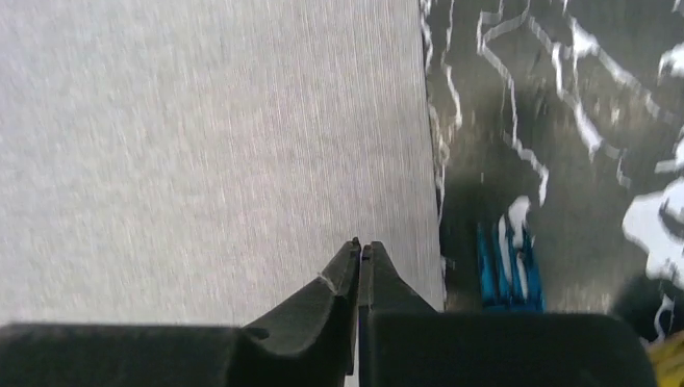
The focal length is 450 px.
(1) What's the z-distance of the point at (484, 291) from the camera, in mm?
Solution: 178 mm
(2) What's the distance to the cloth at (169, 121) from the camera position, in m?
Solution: 0.220 m
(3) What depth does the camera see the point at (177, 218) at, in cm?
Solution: 22.5 cm
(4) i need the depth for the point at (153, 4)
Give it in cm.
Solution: 21.5 cm
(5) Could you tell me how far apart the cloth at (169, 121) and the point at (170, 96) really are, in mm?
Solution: 12 mm
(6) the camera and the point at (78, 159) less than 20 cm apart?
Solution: No
